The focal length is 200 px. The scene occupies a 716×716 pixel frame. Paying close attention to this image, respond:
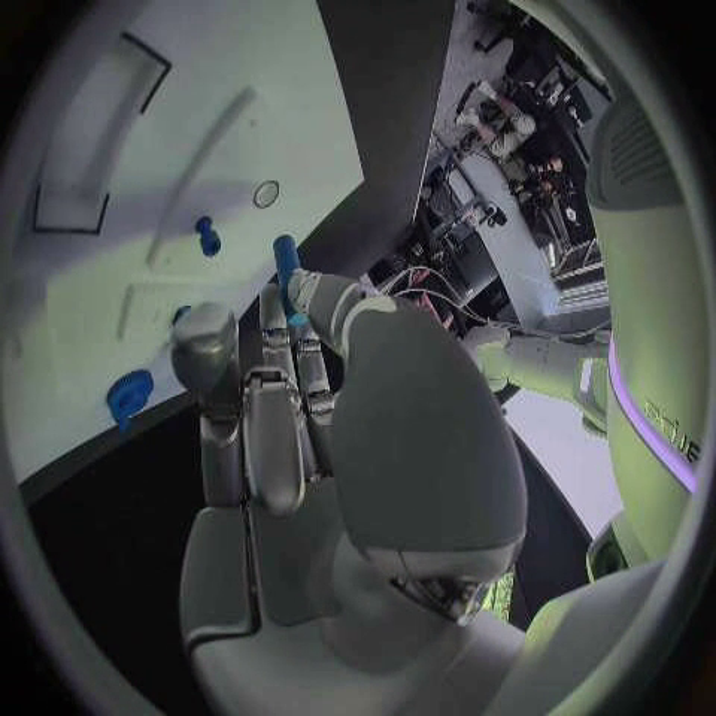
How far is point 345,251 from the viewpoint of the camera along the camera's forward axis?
36.3 cm

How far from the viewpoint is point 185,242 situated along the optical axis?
0.10 meters

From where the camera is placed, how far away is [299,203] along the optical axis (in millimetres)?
168

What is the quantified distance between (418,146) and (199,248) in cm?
27.9

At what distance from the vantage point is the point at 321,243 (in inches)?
10.79

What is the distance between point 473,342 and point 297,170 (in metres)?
0.43

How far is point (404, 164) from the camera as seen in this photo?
0.764 ft

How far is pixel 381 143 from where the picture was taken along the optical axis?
0.17 meters

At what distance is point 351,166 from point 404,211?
0.27 meters

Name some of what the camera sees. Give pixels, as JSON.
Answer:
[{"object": "blue peg", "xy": [285, 258]}]

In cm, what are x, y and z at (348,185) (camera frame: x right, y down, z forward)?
(-0.6, -15.7, 19.9)

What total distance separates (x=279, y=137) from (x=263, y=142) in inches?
0.50

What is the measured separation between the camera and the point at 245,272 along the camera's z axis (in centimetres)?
19.2

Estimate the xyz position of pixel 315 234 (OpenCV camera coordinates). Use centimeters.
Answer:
(-4.9, -12.7, 24.1)

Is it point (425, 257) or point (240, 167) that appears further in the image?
point (425, 257)

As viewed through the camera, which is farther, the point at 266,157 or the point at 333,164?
the point at 333,164

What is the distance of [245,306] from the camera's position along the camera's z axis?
251 mm

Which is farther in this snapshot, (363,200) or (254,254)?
(363,200)
